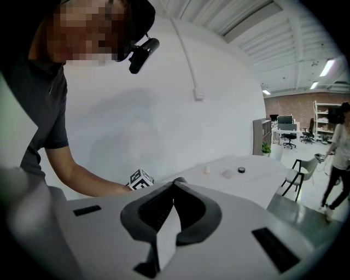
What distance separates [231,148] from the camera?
803 mm

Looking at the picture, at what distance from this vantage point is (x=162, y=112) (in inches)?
21.30

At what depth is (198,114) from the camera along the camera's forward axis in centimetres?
62.8

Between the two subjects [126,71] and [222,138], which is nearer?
[126,71]

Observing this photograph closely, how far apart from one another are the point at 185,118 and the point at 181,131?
0.102 metres

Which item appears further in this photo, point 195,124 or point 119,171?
point 195,124

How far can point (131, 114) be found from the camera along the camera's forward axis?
47.9 centimetres

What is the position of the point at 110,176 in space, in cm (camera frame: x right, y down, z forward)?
(-45.7, 25.7, 46.7)

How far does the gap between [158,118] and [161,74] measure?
33.4 centimetres

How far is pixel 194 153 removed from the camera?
64.8 centimetres

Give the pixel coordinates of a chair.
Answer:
(298, 175)

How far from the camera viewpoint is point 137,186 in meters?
0.265

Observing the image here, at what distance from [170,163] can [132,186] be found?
35.4cm

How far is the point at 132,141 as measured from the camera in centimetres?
49.9

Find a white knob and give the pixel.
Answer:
(206, 170)

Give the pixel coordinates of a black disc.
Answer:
[241, 170]

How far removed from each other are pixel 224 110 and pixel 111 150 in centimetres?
100.0

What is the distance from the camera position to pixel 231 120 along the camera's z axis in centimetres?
76.2

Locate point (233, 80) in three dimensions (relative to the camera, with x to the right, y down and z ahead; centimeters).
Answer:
(69.0, -71.2, 73.4)

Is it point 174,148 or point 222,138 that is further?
point 222,138
